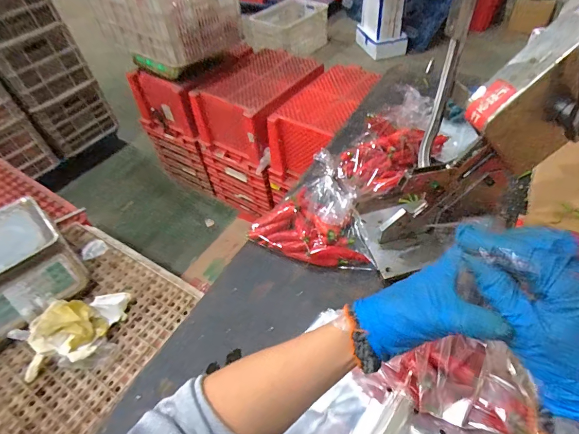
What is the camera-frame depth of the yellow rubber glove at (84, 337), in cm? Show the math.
Opposite edges: (33, 320), (124, 319)
Actual span across the line of sight: about 20.2 cm
Apparent span = sqrt((124 - 33)^2 + (320 - 319)^2) = 91 px
Focal length: about 350 px
Distance from the camera = focal length * actual span / apparent span = 350 * 20.2 / 91 = 77.7 cm
